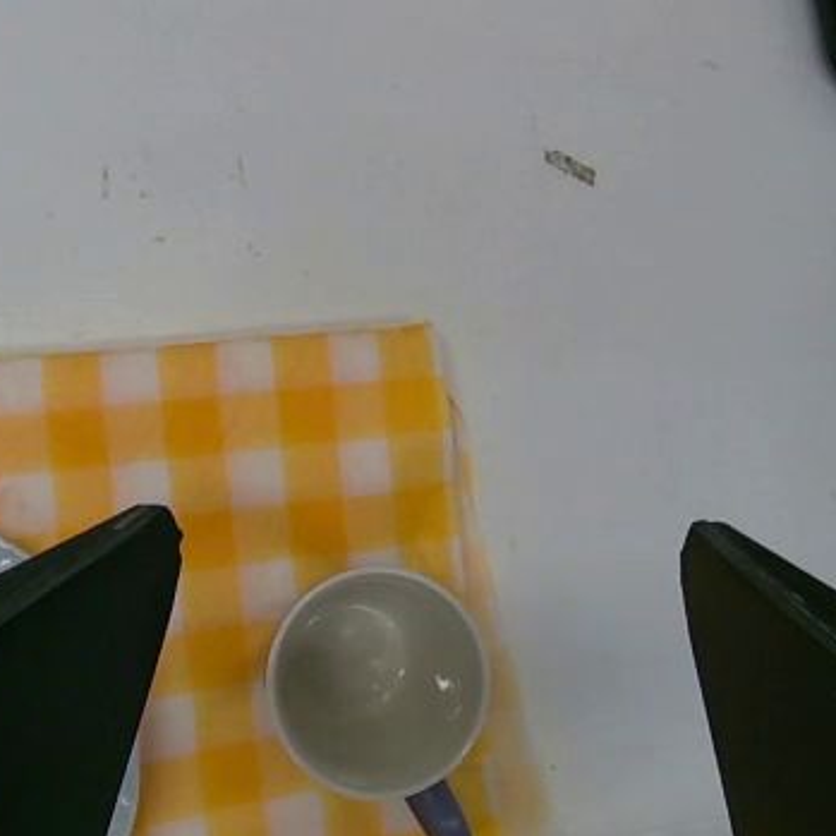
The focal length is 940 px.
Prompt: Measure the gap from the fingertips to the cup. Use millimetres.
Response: 262

